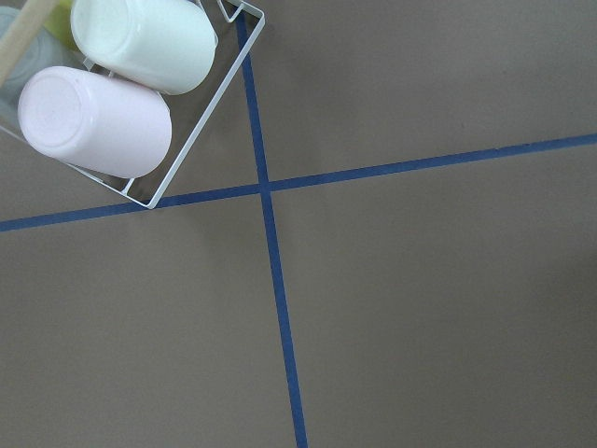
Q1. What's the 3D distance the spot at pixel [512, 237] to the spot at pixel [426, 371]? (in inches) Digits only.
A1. 6.1

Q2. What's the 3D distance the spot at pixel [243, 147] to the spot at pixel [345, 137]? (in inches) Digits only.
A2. 4.0

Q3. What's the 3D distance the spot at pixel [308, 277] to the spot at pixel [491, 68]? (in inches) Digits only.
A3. 11.1

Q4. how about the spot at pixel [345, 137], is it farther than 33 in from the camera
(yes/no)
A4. no

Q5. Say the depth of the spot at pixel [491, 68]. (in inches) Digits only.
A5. 17.4

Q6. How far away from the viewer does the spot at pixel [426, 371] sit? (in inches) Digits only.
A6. 16.1

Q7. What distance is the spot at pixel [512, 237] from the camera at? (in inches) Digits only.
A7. 16.6

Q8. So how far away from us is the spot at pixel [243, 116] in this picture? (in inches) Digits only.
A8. 17.1

